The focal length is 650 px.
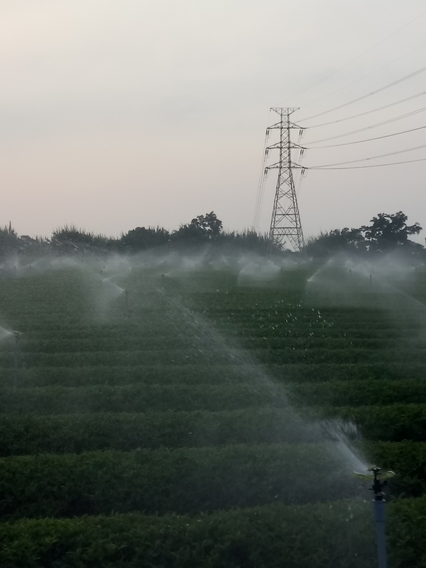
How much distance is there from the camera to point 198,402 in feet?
31.3

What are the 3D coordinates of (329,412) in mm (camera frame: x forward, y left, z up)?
(8664, -1567, -1723)

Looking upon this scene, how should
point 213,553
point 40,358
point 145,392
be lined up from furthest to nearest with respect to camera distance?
point 40,358, point 145,392, point 213,553

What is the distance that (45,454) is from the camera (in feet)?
22.8

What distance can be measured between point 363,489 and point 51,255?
165 ft

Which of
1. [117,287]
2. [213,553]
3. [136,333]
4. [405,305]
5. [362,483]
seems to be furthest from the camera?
[117,287]

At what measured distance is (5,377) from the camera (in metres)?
11.0

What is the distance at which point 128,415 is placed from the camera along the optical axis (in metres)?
8.48

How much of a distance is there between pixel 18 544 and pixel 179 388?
540 cm

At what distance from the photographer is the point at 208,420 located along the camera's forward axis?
27.2 feet

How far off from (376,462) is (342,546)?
184 cm

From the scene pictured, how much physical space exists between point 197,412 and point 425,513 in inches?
151

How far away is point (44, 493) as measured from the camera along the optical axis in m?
6.10

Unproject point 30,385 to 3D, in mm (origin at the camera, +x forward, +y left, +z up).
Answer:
(10672, 3012, -1682)

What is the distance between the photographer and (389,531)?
502 cm

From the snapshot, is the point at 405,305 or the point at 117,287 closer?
the point at 405,305

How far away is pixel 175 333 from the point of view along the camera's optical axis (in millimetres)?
16297

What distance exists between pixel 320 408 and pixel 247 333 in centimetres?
752

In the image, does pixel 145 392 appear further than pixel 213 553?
Yes

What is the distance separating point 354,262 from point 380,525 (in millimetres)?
52317

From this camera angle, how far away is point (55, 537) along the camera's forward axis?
16.3ft

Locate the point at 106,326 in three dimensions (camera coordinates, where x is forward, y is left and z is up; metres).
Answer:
(17.48, 2.88, -1.15)
